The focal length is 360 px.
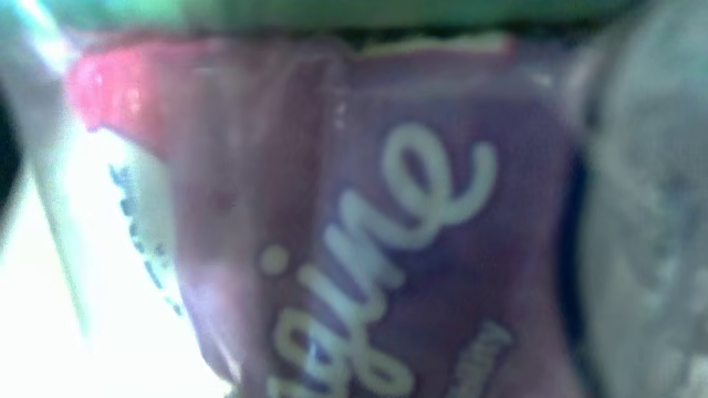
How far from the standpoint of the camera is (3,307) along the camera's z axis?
0.291 metres
